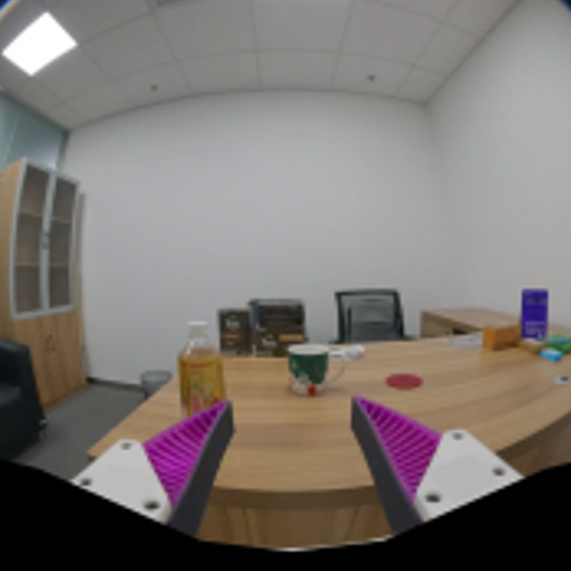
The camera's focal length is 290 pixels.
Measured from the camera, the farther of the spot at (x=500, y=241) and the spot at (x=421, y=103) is the spot at (x=421, y=103).
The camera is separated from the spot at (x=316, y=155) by 209 centimeters.
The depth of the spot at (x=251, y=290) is 211 centimeters.
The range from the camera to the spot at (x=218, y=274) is 211 centimeters.
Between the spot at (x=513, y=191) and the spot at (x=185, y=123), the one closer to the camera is the spot at (x=513, y=191).
